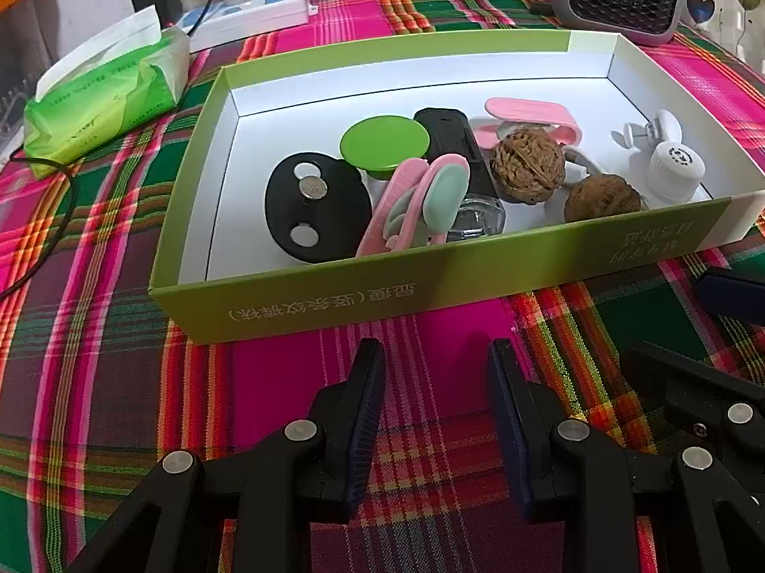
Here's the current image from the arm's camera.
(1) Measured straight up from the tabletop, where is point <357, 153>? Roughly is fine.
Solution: Roughly 3 centimetres
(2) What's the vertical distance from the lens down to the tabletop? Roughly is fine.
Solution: Roughly 12 centimetres
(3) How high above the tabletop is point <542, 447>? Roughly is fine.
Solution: Roughly 4 centimetres
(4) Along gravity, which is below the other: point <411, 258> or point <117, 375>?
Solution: Point <117, 375>
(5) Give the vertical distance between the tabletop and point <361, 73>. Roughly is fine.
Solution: Roughly 2 centimetres
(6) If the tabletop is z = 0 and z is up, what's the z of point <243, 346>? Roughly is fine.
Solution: Roughly 0 centimetres
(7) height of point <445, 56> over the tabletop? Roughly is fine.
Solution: Roughly 2 centimetres
